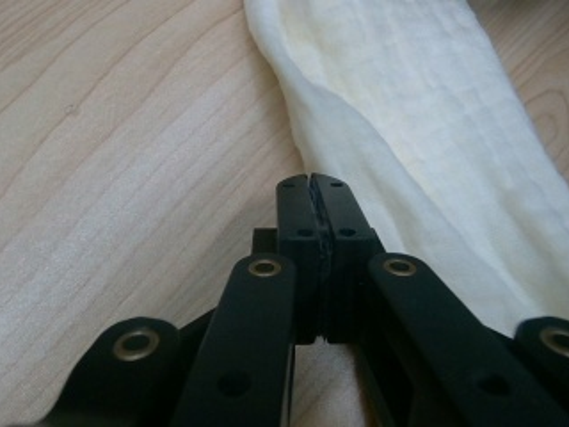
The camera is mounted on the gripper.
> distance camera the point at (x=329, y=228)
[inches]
3.3
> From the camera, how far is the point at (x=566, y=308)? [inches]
3.8
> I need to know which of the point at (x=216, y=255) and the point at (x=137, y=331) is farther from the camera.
point at (x=216, y=255)
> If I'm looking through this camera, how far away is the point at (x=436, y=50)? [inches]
5.0
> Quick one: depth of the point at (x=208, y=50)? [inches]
5.1
